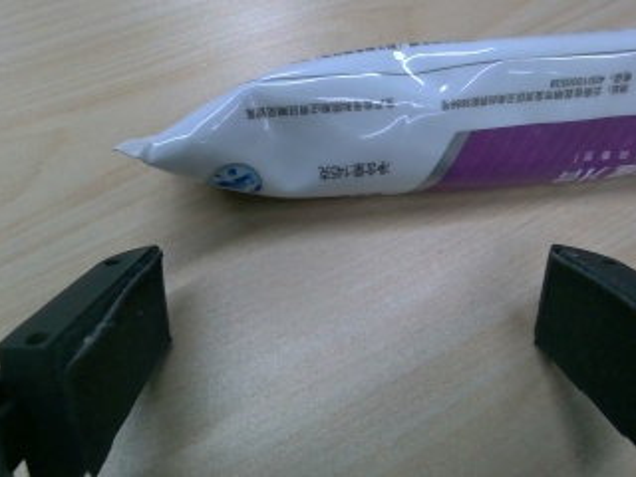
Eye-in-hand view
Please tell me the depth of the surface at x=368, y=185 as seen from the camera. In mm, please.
Approx. 107 millimeters.
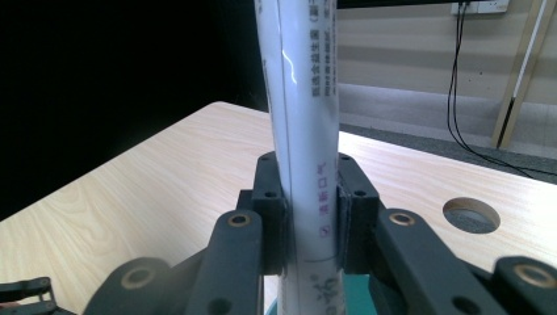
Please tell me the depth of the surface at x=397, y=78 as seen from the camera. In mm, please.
Approx. 1446 millimeters.
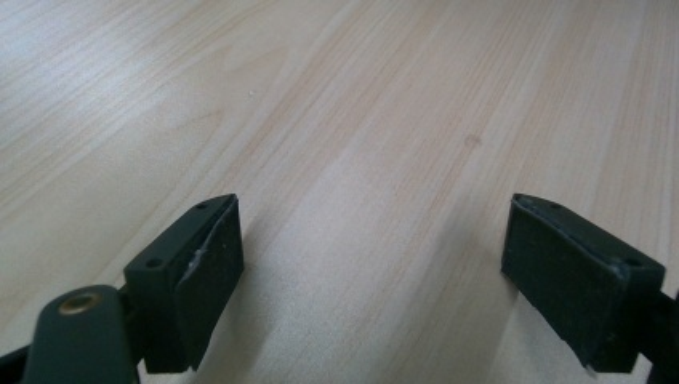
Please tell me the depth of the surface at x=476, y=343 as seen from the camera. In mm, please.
Approx. 94 millimeters.
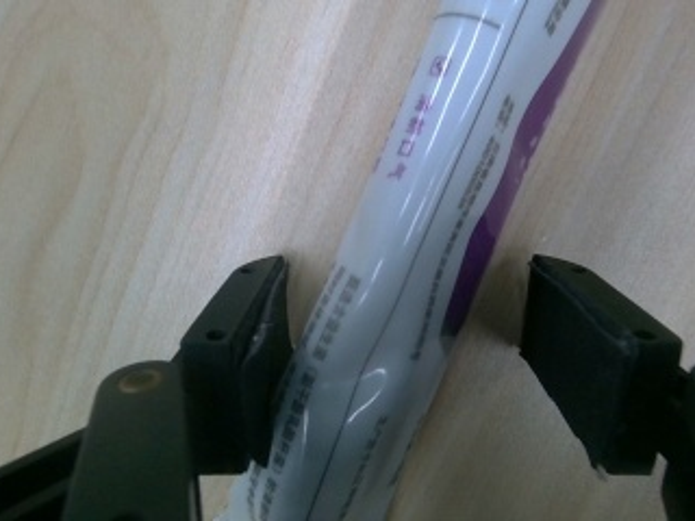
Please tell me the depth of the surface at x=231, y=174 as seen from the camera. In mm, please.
Approx. 111 millimeters.
